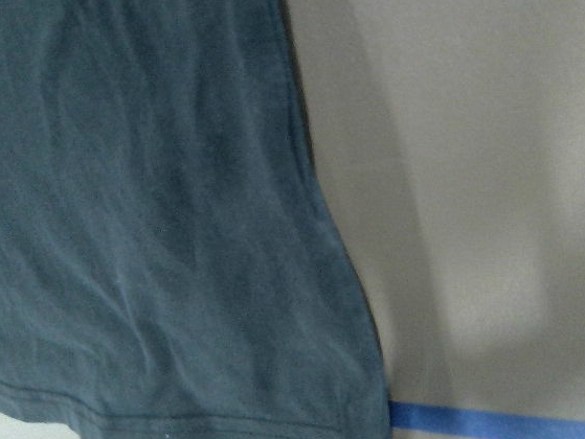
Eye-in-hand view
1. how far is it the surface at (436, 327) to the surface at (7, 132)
around 16.9 centimetres
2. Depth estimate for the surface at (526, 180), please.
around 11.2 centimetres
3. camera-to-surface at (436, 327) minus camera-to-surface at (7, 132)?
around -4.9 centimetres
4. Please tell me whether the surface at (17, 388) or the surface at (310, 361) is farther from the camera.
the surface at (17, 388)
